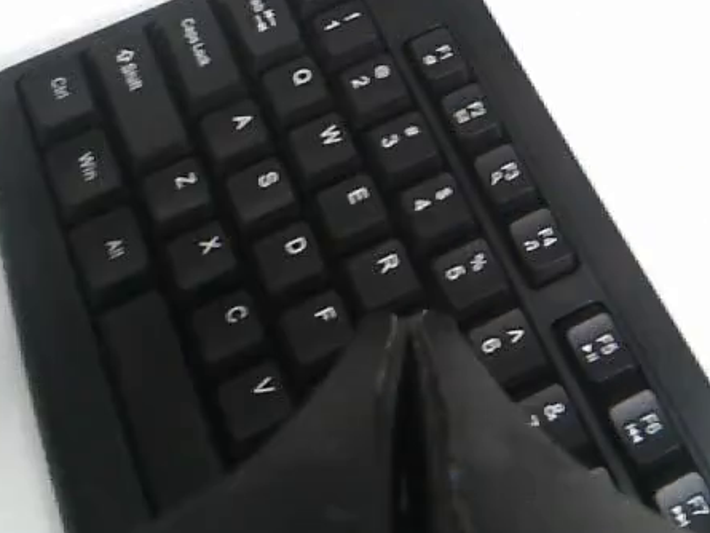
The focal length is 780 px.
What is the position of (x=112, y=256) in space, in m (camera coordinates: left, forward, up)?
(0.060, 0.199, 0.003)

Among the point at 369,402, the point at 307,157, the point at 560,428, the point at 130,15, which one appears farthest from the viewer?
the point at 130,15

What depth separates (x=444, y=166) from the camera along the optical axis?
19.9 cm

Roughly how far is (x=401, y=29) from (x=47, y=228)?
0.11m

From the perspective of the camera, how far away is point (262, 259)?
19.4cm

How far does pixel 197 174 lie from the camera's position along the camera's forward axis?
0.20 metres

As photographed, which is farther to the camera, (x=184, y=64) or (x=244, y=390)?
(x=184, y=64)

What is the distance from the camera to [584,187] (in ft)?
0.64

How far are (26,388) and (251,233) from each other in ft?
0.23

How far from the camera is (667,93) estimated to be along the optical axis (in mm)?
218

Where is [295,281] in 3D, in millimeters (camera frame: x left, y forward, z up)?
(14, 192, -4)

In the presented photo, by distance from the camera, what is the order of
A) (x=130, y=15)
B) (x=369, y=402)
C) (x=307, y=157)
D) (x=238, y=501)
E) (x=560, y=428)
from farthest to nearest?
(x=130, y=15)
(x=307, y=157)
(x=560, y=428)
(x=369, y=402)
(x=238, y=501)

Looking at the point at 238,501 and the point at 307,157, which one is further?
the point at 307,157

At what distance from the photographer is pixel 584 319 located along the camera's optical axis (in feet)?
0.60

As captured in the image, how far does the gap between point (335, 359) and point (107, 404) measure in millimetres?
55

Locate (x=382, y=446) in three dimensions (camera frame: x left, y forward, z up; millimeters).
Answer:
(-3, 80, -18)

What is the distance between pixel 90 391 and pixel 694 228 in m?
0.16

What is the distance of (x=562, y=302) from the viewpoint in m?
0.19

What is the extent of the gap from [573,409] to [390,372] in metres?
0.10

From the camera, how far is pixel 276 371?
7.37 inches

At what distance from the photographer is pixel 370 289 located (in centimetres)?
19.0
